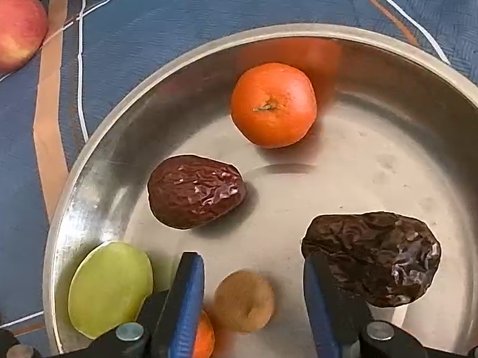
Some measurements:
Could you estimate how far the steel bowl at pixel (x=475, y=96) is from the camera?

I'd estimate 12.9 cm.

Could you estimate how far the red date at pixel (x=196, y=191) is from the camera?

It's roughly 16.0 cm from the lens.

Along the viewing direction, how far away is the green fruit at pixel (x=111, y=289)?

Maybe 15.0 cm.

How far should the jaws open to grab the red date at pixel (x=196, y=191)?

Around 4.5 cm, I'd say.

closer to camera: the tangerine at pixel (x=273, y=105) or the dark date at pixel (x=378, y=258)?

Should be the dark date.

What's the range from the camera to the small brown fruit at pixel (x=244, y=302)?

Looks like 14.7 cm.

